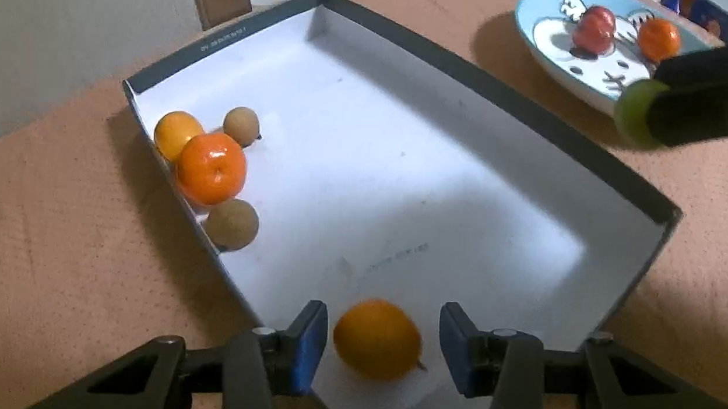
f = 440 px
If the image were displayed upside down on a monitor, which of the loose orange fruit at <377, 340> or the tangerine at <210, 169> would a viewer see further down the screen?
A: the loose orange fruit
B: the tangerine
B: the tangerine
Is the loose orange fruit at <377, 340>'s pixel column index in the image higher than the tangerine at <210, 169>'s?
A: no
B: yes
B: yes
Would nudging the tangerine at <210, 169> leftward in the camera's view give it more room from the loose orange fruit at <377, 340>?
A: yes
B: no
A: yes
